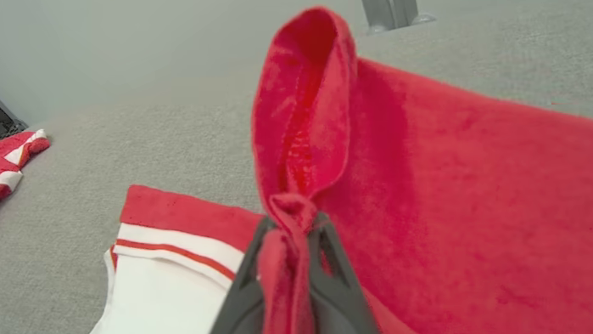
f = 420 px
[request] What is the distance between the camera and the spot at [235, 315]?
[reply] About 2.9 inches
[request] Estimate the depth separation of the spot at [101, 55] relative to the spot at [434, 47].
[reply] About 21.5 inches
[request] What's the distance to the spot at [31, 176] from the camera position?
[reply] About 16.7 inches
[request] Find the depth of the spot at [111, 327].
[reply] About 8.1 inches
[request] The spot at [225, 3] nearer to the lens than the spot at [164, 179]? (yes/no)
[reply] No
